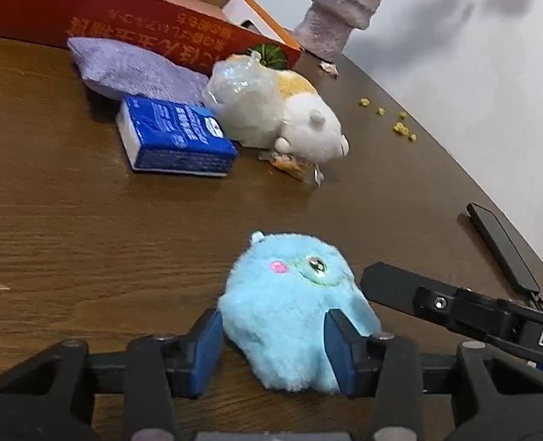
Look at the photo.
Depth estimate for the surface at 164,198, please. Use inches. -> 9.9 inches
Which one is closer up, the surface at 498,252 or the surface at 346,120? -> the surface at 498,252
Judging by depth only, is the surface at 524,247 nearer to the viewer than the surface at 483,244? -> no
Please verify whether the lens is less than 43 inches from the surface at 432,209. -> yes
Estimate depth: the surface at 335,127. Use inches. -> 13.5 inches
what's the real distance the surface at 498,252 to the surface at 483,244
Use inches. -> 0.9 inches
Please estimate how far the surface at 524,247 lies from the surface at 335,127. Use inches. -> 19.1 inches
